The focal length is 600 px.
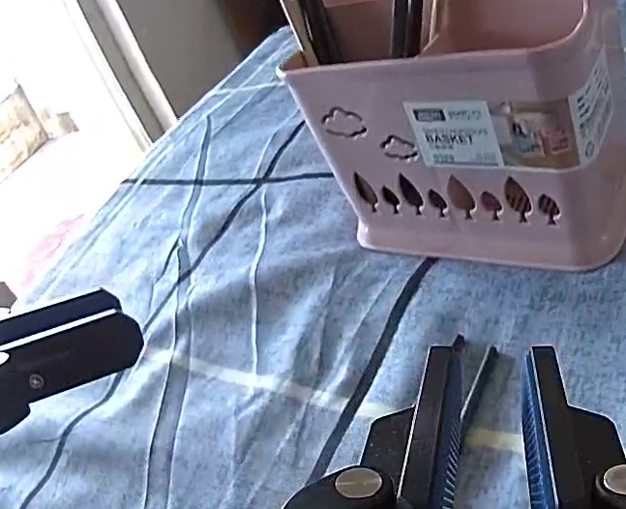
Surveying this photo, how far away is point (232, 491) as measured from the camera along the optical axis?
0.24 meters

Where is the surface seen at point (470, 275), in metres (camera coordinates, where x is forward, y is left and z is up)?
(0.271, -0.073, -0.010)

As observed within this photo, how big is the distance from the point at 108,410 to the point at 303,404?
0.415 feet

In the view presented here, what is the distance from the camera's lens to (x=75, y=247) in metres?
0.50

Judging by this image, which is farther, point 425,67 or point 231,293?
point 231,293

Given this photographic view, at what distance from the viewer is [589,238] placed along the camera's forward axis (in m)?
0.24

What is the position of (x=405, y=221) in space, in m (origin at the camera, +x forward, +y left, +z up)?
(0.297, -0.047, 0.017)

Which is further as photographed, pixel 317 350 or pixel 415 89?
pixel 317 350

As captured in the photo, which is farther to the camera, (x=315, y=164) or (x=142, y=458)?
(x=315, y=164)

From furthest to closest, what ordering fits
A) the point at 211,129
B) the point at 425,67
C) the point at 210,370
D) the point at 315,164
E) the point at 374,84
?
the point at 211,129 > the point at 315,164 > the point at 210,370 > the point at 374,84 > the point at 425,67

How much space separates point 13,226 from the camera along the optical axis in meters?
2.93

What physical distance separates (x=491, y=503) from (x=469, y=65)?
0.16 meters

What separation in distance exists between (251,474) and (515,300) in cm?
13.8

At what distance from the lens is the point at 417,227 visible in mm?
294

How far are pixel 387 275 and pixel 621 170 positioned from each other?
0.13 meters

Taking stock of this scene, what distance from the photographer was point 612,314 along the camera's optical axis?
8.50 inches

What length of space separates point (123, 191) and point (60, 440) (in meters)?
0.28

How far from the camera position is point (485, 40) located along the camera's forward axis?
9.48 inches

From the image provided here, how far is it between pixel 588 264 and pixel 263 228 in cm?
20.8

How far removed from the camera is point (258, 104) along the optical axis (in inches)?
21.83

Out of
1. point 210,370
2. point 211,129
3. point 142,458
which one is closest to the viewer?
point 142,458

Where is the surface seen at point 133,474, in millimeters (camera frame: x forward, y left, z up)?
(274, 95, -107)

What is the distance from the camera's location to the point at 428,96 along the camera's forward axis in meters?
0.23
